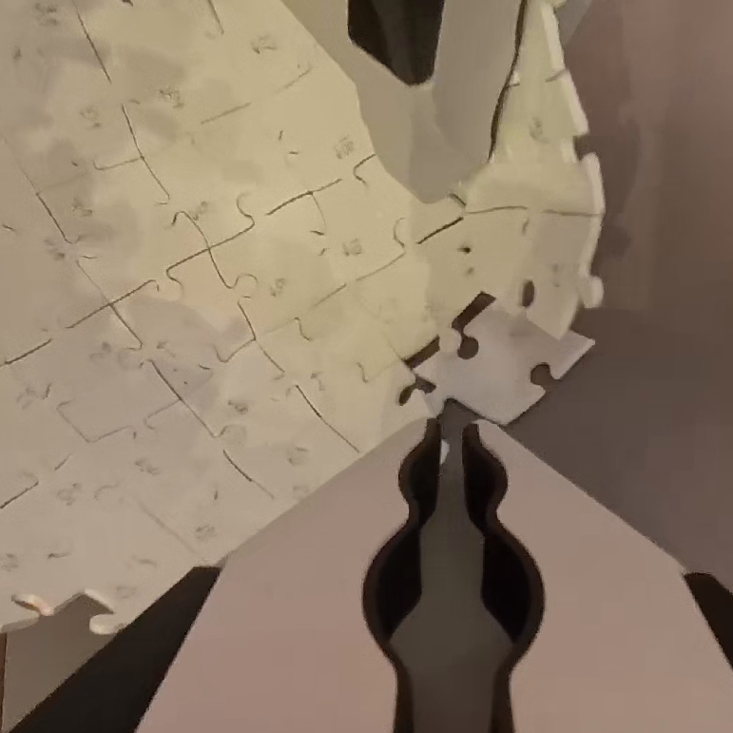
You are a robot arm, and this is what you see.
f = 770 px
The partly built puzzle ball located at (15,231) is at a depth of 17.1 cm.
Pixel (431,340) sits 18.3 cm from the camera.
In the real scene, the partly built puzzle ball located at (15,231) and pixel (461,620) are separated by 12.2 cm, point to point.
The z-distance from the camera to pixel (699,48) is 18.2 cm.
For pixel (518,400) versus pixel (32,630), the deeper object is pixel (32,630).
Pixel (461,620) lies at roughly 16.2 cm from the camera.
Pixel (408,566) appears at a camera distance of 10.1 cm.
